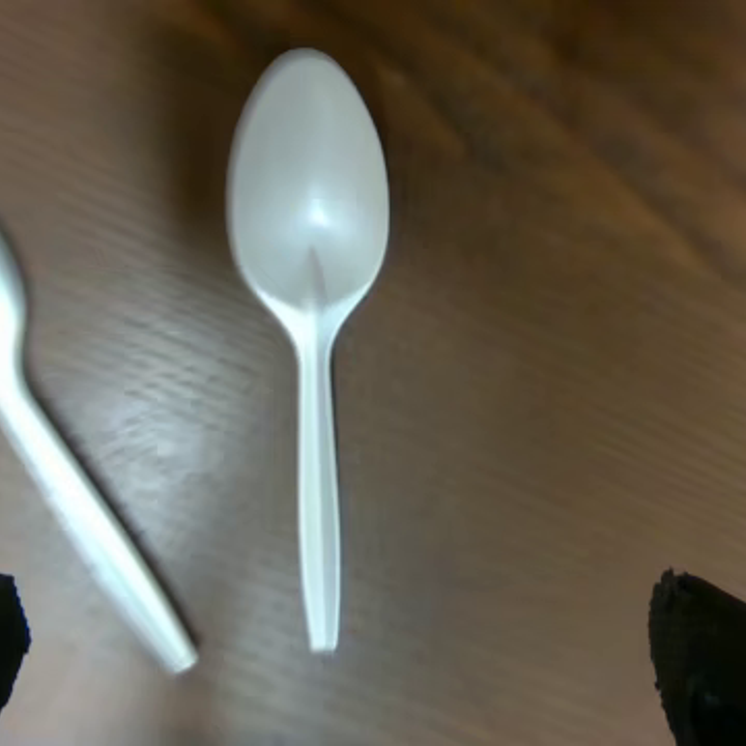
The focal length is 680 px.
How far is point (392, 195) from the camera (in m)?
0.169
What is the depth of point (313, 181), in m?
0.160
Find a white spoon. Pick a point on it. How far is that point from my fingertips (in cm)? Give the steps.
Where the fingertips would meet: at (321, 613), depth ≈ 9.5 cm
White spoon: at (307, 185), depth ≈ 16.0 cm
Forward = object depth − fingertip depth = 16.0 − 9.5 = 6.5 cm
Right of the fingertips ≈ -0.4 cm
Down from the fingertips ≈ -7.9 cm
Straight-line distance = √(forward² + right² + down²) = √(6.5² + (-0.4)² + (-7.9)²) = 10.2 cm
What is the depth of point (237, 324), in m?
0.177
